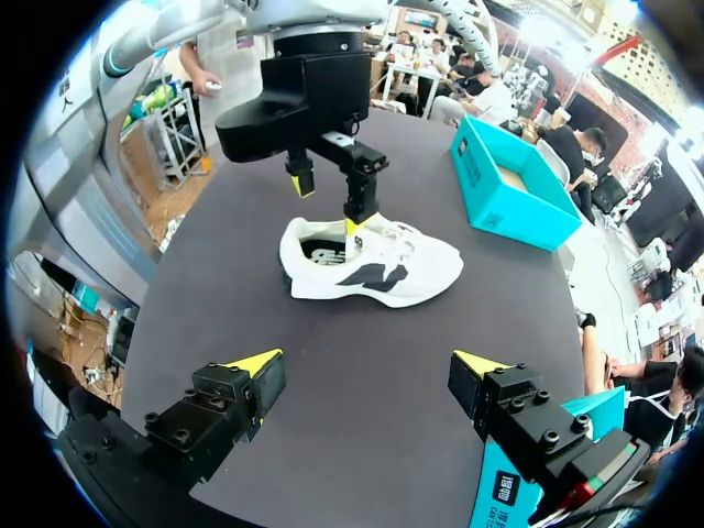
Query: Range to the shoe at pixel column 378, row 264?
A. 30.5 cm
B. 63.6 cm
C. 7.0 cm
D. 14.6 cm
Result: A. 30.5 cm
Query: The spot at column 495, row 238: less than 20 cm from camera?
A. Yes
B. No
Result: B. No
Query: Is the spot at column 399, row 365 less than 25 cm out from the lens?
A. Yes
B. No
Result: B. No
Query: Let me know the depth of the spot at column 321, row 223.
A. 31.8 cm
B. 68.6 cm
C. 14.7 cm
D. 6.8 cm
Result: A. 31.8 cm
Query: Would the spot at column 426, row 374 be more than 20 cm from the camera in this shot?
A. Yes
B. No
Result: A. Yes
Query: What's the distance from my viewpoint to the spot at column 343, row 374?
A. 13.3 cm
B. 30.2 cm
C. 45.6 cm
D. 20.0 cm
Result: B. 30.2 cm
